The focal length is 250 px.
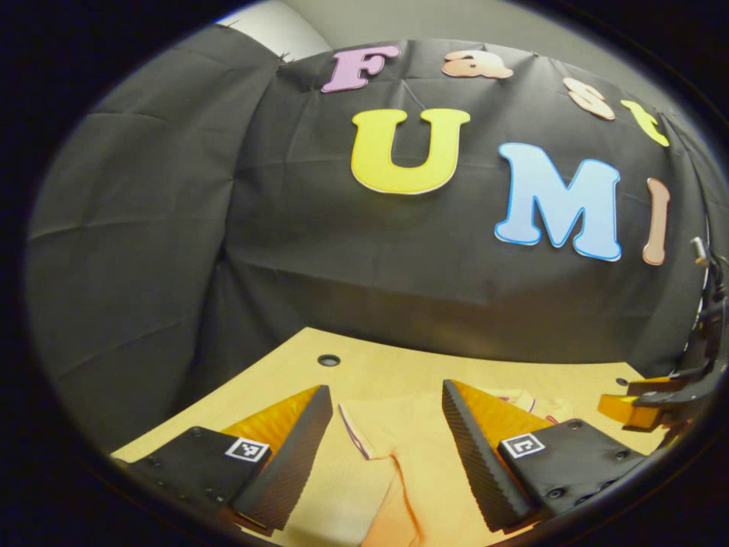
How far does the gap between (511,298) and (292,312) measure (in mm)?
667

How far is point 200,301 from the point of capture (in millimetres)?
773

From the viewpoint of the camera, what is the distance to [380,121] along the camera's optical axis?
2.113 ft

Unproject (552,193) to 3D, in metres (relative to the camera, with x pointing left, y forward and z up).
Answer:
(-0.489, 0.465, 0.247)

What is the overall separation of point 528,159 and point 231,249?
3.459 ft

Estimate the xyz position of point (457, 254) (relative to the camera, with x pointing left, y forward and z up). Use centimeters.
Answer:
(-23.8, 59.0, 5.5)

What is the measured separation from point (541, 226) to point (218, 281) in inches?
44.02

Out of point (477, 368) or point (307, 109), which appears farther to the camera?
point (307, 109)

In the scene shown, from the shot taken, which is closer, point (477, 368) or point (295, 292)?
point (477, 368)

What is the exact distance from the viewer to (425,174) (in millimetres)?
612

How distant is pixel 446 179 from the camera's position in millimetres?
591

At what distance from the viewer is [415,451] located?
0.928 feet

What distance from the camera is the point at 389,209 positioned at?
0.646 metres

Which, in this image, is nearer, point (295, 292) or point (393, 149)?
point (393, 149)

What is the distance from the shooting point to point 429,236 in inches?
24.20

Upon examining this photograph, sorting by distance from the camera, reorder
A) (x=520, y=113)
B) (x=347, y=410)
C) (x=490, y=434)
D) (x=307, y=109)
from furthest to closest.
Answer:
(x=307, y=109) → (x=520, y=113) → (x=347, y=410) → (x=490, y=434)

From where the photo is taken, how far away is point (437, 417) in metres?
0.362

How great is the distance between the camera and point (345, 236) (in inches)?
27.21

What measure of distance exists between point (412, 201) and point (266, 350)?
799mm

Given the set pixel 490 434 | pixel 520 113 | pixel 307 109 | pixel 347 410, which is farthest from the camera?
pixel 307 109

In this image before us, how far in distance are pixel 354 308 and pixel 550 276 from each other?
56.2 cm

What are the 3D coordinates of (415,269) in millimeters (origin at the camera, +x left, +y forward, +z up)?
(-135, 629, 13)

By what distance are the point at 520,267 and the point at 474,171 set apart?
31.8 centimetres
